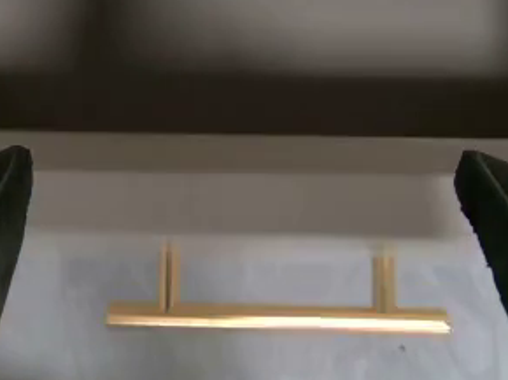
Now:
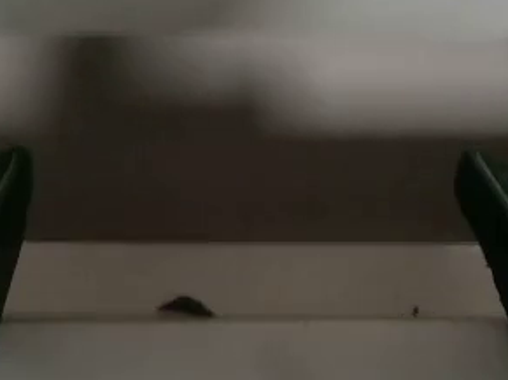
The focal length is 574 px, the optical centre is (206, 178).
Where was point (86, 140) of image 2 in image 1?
[108, 77]
